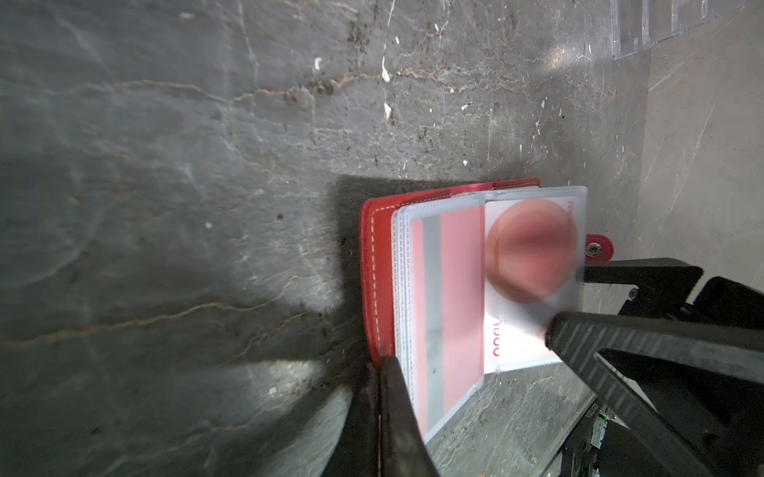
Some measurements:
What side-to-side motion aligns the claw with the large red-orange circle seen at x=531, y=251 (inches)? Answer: 3.1 to the right
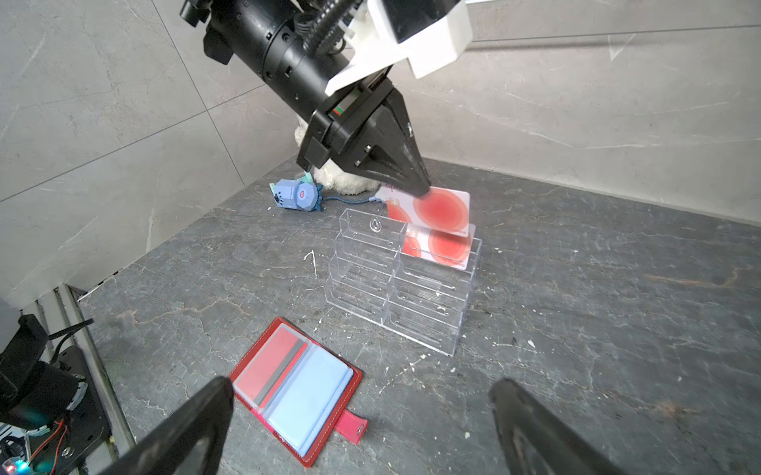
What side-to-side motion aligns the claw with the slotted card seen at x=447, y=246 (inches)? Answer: 4.3 to the right
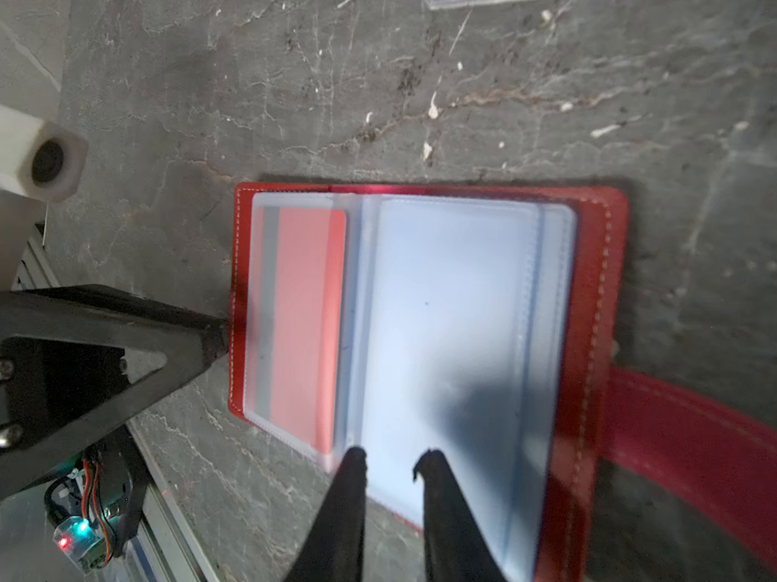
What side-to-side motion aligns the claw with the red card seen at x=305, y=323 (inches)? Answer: 1.3 to the left
